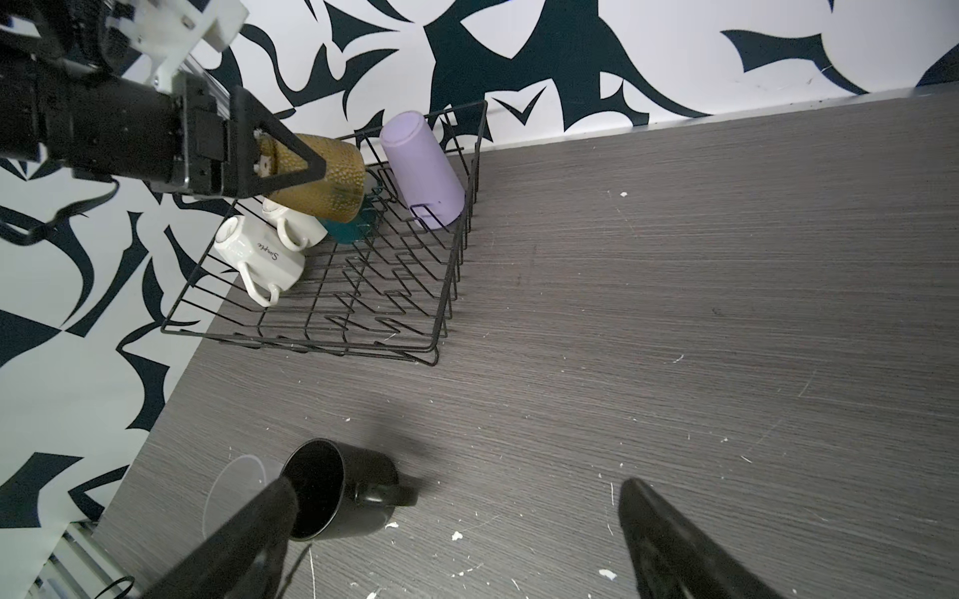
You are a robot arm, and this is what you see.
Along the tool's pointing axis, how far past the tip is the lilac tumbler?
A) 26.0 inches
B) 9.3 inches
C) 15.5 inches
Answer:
C) 15.5 inches
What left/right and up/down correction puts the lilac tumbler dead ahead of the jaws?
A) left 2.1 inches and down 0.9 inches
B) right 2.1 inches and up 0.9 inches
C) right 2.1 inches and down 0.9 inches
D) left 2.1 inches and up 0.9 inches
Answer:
D) left 2.1 inches and up 0.9 inches
